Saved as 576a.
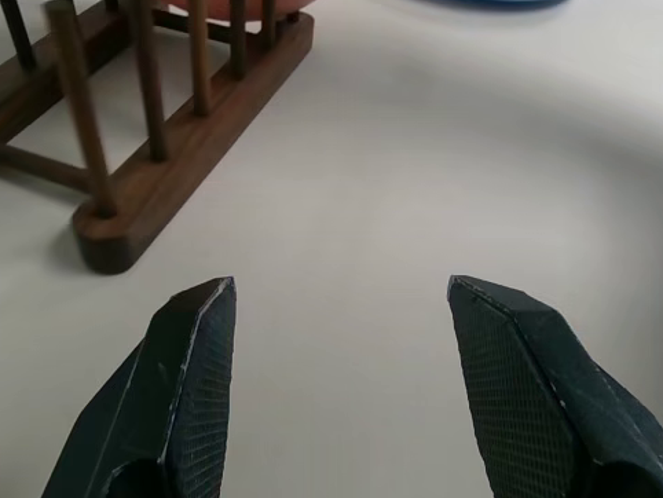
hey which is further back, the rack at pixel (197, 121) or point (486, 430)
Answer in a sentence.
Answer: Comparing how far the rack at pixel (197, 121) and point (486, 430) are from the camera, the farther is the rack at pixel (197, 121).
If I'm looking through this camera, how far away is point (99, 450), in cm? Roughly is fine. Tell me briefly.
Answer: Point (99, 450) is at a depth of 6 cm.
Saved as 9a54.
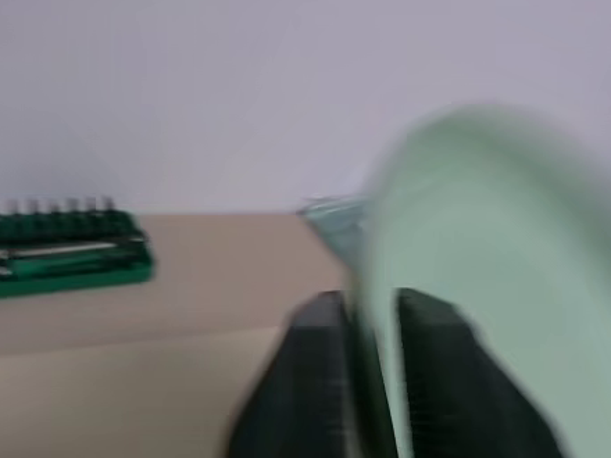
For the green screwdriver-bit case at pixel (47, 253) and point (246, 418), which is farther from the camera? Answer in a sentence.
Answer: Between the green screwdriver-bit case at pixel (47, 253) and point (246, 418), the more distant from the lens is the green screwdriver-bit case at pixel (47, 253).
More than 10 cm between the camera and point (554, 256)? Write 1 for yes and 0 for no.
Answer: 1
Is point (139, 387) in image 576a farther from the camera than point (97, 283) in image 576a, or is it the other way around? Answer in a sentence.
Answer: From the camera's viewpoint, the farther of point (139, 387) in image 576a and point (97, 283) in image 576a is point (97, 283) in image 576a.
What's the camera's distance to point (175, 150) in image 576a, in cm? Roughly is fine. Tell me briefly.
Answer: Point (175, 150) in image 576a sits 23 cm from the camera.
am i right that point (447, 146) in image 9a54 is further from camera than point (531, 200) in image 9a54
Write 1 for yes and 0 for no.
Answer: 0
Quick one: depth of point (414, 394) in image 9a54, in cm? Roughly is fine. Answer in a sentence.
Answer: The estimated depth of point (414, 394) in image 9a54 from the camera is 7 cm.
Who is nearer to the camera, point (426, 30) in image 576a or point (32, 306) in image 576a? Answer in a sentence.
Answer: Between point (426, 30) in image 576a and point (32, 306) in image 576a, the one that comes first in depth is point (32, 306) in image 576a.
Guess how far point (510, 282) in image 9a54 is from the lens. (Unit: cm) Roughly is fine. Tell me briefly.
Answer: The camera depth at point (510, 282) in image 9a54 is 17 cm.
